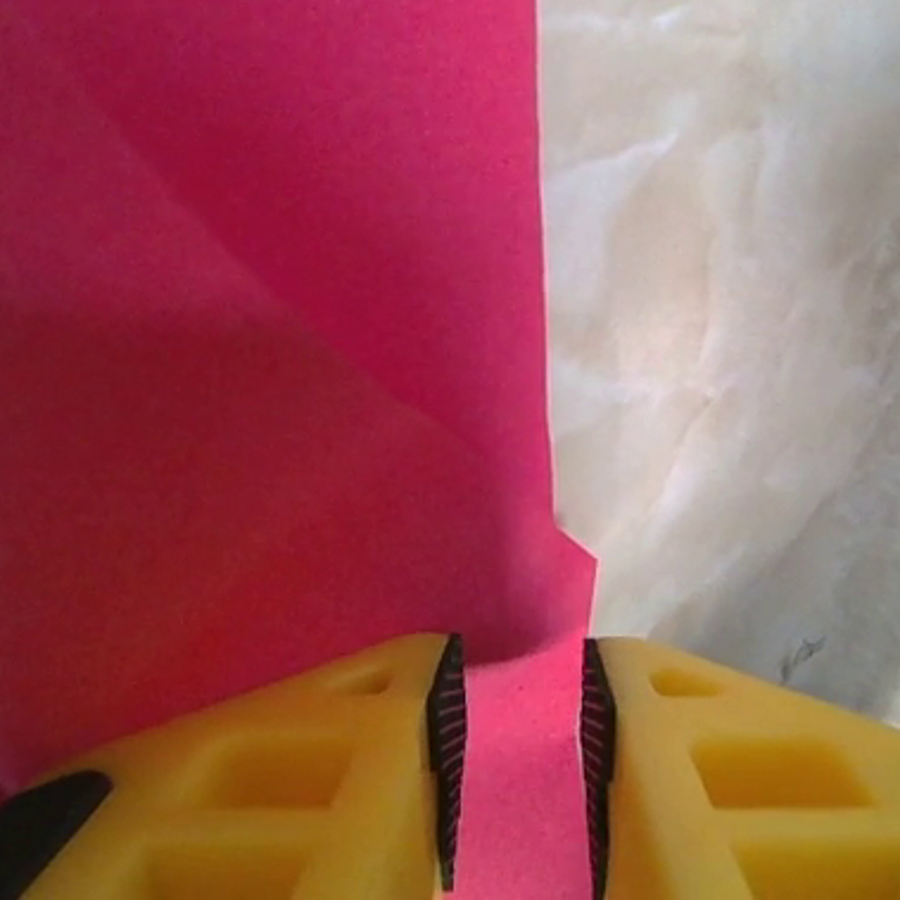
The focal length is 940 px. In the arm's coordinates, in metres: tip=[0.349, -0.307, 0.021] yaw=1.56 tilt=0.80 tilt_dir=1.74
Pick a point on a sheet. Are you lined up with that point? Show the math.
Sheet: at (198, 283)
Going straight down, the gripper lands at: (492, 659)
Error right in the picture ≈ -0.027 m
Error up in the picture ≈ 0.046 m
Picture right, in the arm's axes = (cos(yaw), sin(yaw)) = (cos(1.56), sin(1.56)) = (0.011, 1.000)
Picture up, in the arm's axes = (-sin(yaw), cos(yaw)) = (-1.000, 0.011)
Move = error right * picture right + error up * picture up = -0.027 * (0.011, 1.000) + 0.046 * (-1.000, 0.011) = (-0.046, -0.026) m
New position = tip + move = (0.349, -0.307) + (-0.046, -0.026) = (0.303, -0.333) m
Length of the move = sqrt((-0.046)^2 + (-0.026)^2) = 0.053 m
Lined up (within 0.02 m)? 0.053 >= 0.02, so no
